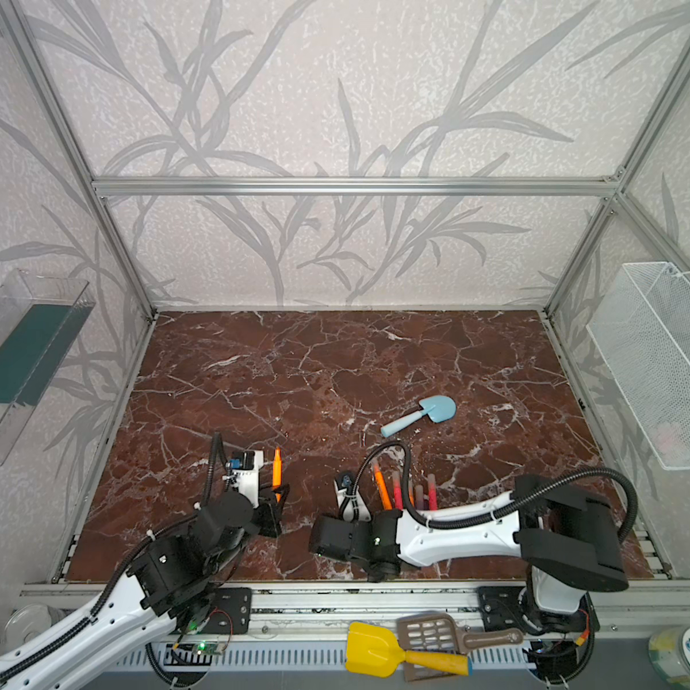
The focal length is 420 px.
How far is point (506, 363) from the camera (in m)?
1.115
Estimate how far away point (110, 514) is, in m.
0.868
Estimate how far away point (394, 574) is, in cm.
58.2
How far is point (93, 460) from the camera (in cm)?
99.5
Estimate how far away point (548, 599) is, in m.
0.608
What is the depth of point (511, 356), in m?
1.137
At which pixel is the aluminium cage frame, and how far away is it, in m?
(370, 597), 0.779 m
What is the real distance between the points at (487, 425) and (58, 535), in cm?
96.6
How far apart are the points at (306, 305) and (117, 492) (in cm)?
68.9
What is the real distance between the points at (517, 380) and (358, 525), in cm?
64.3
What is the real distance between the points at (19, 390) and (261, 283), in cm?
69.8
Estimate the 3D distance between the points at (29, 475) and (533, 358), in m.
1.180
